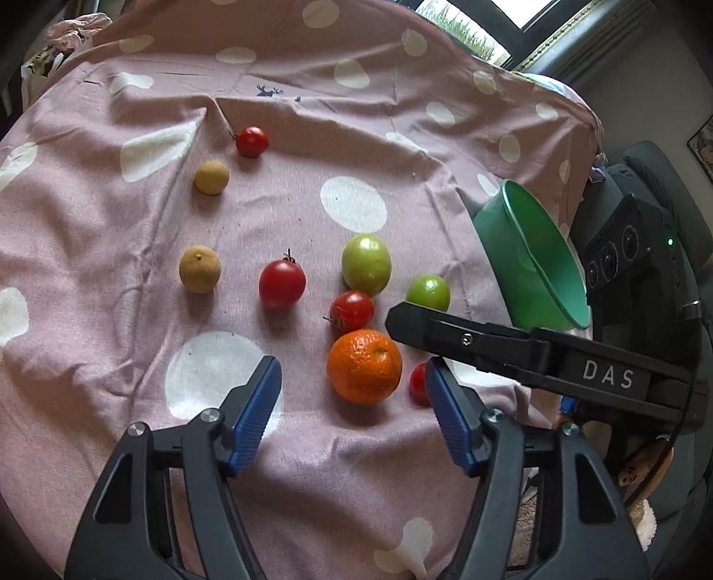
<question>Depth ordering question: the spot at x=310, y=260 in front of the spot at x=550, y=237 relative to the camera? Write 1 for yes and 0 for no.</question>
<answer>1</answer>
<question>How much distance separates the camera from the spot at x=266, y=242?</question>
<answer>about 18 centimeters</answer>
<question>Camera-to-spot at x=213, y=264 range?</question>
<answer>about 14 centimeters</answer>
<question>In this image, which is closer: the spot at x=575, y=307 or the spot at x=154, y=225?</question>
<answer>the spot at x=154, y=225</answer>
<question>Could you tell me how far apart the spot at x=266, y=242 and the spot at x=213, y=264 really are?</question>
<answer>about 5 centimeters</answer>
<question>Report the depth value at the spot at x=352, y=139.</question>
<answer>about 25 centimeters</answer>
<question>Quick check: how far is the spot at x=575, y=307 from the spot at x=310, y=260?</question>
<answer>about 35 centimeters</answer>
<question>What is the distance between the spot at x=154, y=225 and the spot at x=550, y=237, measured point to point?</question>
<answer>about 46 centimeters</answer>
